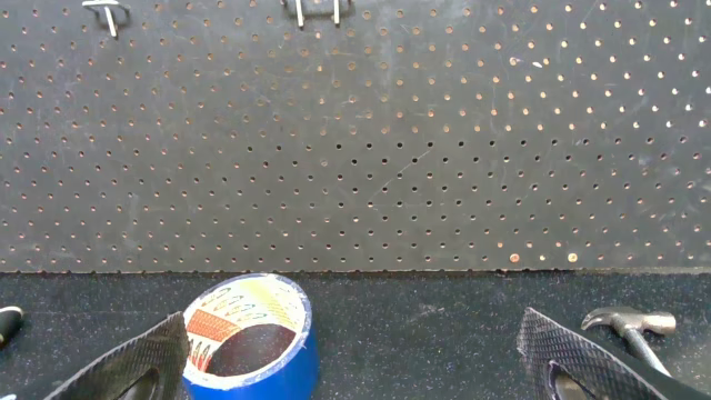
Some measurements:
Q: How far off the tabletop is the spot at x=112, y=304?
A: 0.0 centimetres
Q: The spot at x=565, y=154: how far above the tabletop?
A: 10.5 centimetres
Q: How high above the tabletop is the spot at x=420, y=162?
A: 10.0 centimetres
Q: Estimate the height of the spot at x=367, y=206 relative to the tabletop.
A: 6.3 centimetres
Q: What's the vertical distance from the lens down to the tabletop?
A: 23.0 centimetres
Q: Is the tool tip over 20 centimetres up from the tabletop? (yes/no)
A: No
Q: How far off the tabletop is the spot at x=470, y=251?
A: 2.2 centimetres
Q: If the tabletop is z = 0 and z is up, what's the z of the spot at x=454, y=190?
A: 7.7 centimetres
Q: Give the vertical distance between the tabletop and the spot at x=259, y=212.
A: 5.9 centimetres
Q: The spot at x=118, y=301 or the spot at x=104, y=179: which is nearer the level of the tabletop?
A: The spot at x=118, y=301
